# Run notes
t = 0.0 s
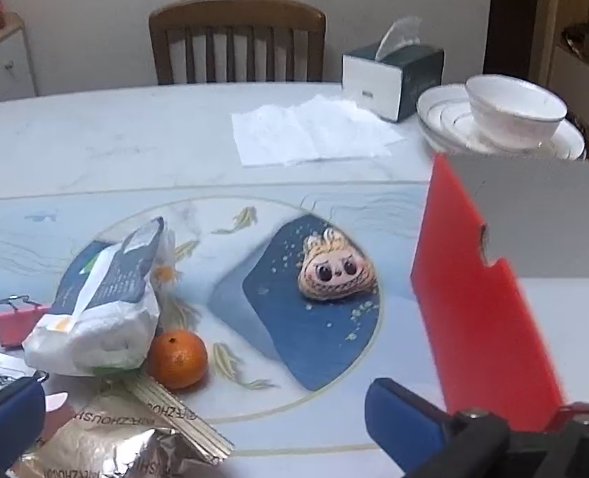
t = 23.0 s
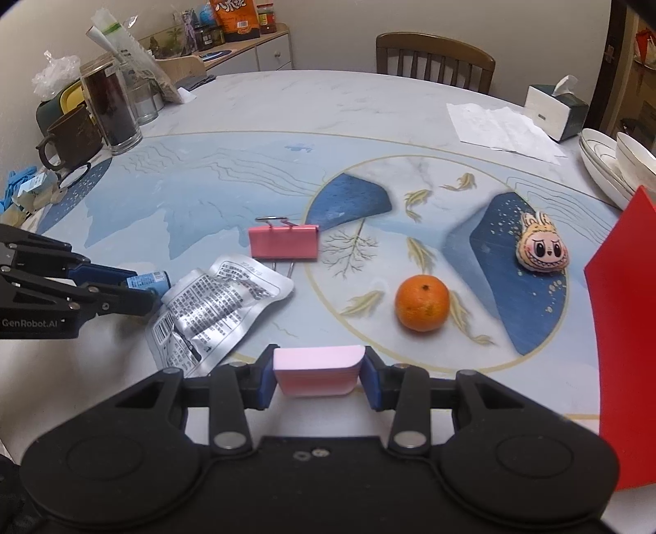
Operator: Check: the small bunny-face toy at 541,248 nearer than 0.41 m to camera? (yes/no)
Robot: yes
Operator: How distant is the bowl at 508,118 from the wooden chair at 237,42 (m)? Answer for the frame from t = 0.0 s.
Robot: 0.99 m
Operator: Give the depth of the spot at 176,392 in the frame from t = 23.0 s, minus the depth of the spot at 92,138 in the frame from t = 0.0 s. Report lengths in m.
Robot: -0.52 m
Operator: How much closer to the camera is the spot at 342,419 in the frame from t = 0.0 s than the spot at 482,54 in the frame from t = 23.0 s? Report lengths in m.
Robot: 0.44 m
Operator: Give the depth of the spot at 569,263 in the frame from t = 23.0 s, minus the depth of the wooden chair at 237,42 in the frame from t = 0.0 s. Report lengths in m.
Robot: -1.09 m
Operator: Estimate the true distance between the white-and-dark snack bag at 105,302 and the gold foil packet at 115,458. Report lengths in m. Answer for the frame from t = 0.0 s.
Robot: 0.09 m
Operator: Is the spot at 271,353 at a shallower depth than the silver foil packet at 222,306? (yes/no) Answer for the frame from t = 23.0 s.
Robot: yes
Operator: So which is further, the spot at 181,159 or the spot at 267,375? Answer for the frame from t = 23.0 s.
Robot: the spot at 181,159
